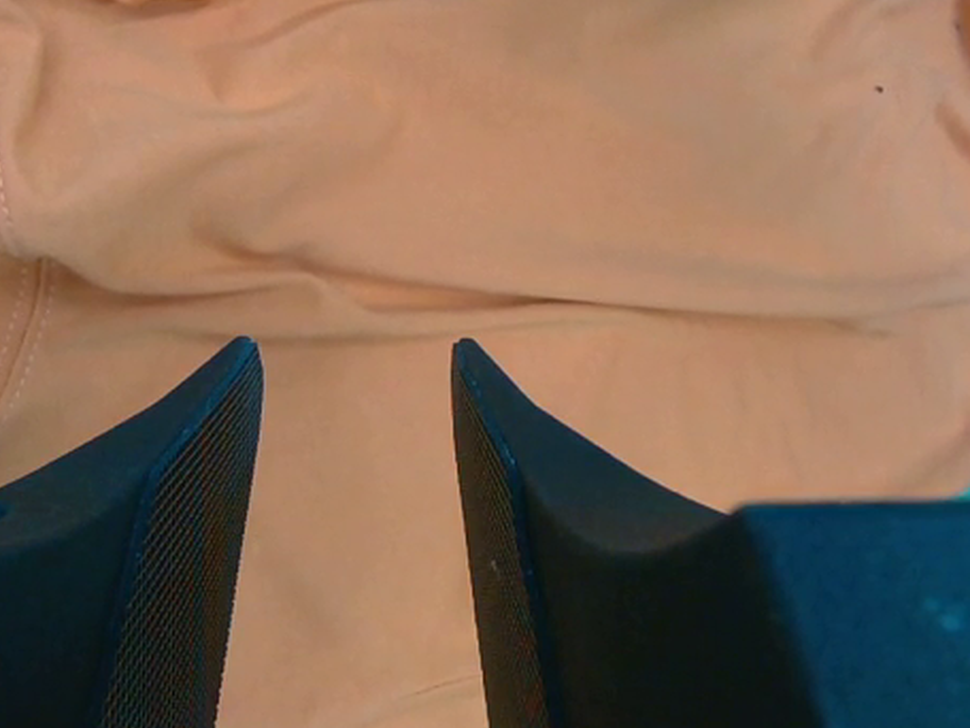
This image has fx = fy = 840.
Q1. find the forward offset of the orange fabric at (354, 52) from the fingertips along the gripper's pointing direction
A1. 12.5 centimeters

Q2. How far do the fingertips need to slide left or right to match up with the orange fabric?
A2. 0.4 centimeters left

